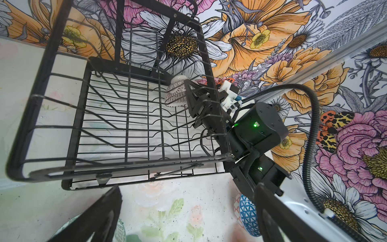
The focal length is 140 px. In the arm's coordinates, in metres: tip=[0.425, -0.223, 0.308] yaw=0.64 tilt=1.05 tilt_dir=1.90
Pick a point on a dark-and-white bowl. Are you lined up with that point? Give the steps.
Dark-and-white bowl: at (176, 92)
Going straight down, the gripper lands at: (127, 196)
Gap right in the image ≈ 0.058 m
Gap up in the image ≈ 0.216 m
Image right, in the arm's axes = (cos(yaw), sin(yaw)) = (cos(0.64), sin(0.64)) = (0.802, 0.597)
Image up, in the arm's axes = (-sin(yaw), cos(yaw)) = (-0.597, 0.802)
Move = gap right × image right + gap up × image up = 0.058 × (0.802, 0.597) + 0.216 × (-0.597, 0.802) = (-0.082, 0.208) m
New position = tip + move = (0.425, -0.223) + (-0.082, 0.208) = (0.343, -0.015) m
Length of the move = √((-0.082)² + 0.208²) = 0.224 m
Lined up (within 0.02 m)? 0.224 ≥ 0.02, so no
